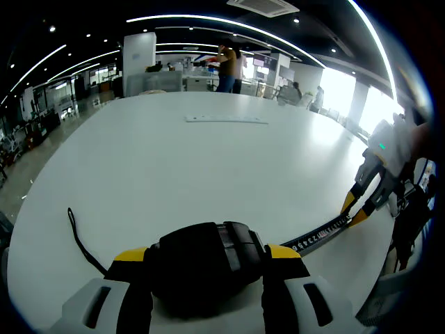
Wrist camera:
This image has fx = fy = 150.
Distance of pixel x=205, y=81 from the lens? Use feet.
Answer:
8.5 ft
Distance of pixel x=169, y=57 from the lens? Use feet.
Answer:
14.7 ft
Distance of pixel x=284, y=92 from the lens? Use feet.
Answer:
8.7 ft
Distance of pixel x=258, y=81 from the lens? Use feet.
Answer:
9.9 ft
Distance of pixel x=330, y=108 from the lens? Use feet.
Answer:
10.6 ft
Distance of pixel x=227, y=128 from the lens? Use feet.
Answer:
1.3 ft
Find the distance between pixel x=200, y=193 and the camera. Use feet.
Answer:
0.7 ft
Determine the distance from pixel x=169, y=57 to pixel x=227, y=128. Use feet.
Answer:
21.6 ft
